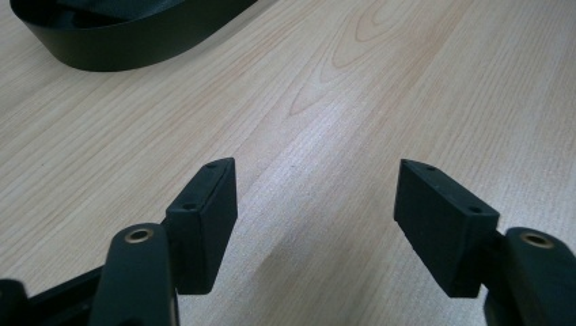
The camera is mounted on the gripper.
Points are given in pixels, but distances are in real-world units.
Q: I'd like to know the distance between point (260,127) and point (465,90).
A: roughly 11.6 centimeters
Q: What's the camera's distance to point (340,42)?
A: roughly 19.4 centimeters
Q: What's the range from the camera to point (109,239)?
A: roughly 13.3 centimeters
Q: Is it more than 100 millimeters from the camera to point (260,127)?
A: yes
